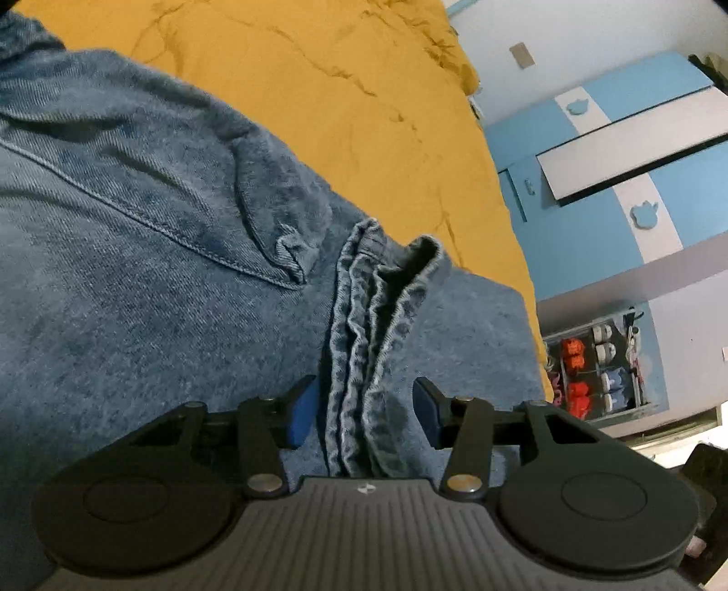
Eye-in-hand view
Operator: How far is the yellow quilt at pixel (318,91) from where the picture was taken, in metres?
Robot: roughly 0.240 m
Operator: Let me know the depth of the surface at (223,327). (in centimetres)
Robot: roughly 11.3 cm
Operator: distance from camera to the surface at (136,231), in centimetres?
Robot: roughly 9.1 cm
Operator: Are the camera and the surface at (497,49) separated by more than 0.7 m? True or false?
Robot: true
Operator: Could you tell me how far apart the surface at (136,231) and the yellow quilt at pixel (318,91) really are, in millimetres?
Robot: roughly 215 mm
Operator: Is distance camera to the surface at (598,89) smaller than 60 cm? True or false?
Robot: false
